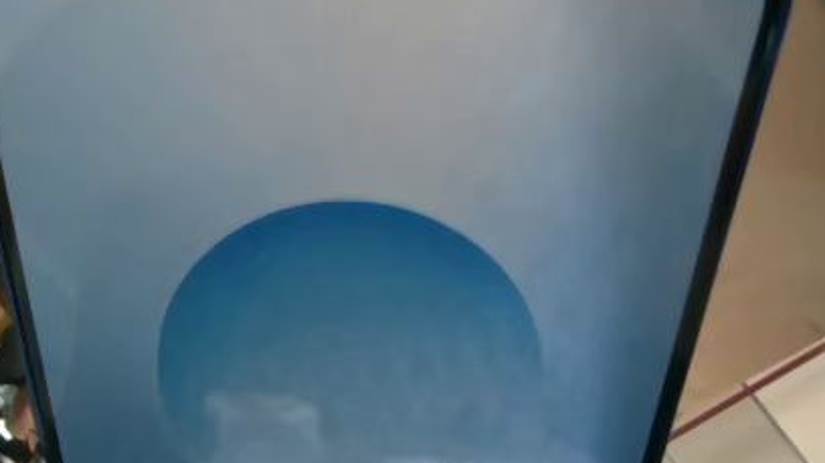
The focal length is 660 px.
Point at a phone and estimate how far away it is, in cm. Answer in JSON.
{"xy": [364, 158], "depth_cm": 6.8}
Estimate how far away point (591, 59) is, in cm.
6.4
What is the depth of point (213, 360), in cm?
7.8
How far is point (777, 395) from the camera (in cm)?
289.1
